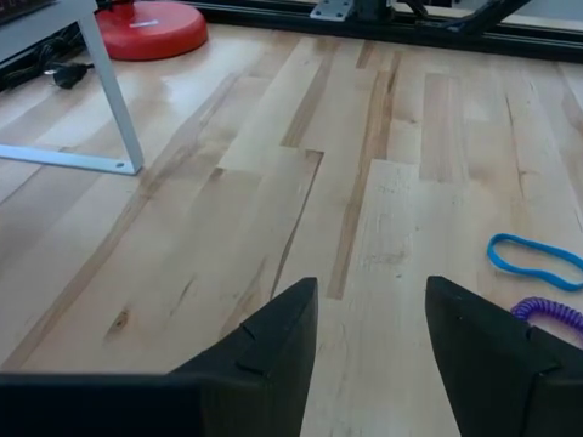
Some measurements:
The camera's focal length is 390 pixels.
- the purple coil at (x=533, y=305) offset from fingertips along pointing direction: 12.0 cm
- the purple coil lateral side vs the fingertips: right
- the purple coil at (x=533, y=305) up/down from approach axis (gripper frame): down by 8.0 cm
